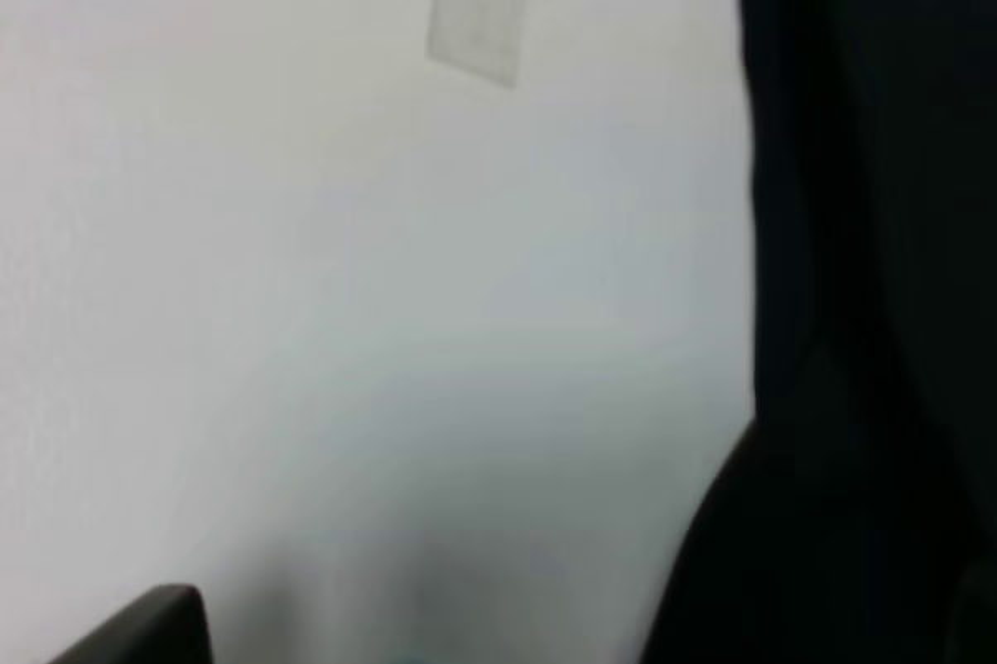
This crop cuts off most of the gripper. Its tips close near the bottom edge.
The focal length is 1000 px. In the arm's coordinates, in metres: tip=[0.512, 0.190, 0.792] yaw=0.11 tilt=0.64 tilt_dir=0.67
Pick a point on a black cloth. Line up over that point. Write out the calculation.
Black cloth: pixel (896, 459)
Where the gripper would land: (356, 549)
Offset right in the image ~ 0.136 m
Offset up in the image ~ 0.006 m
Image right, in the arm's axes = (cos(yaw), sin(yaw)) = (cos(0.11), sin(0.11)) = (0.994, 0.110)
Image up, in the arm's axes = (-sin(yaw), cos(yaw)) = (-0.110, 0.994)
Move = offset right * image right + offset up * image up = 0.136 * (0.994, 0.110) + 0.006 * (-0.110, 0.994) = (0.135, 0.021) m
New position = tip + move = (0.512, 0.190) + (0.135, 0.021) = (0.647, 0.211) m
Length of the move = sqrt(0.135**2 + 0.021**2) = 0.137 m
Lined up to begin with (within 0.02 m)? 0.137 >= 0.02, so no
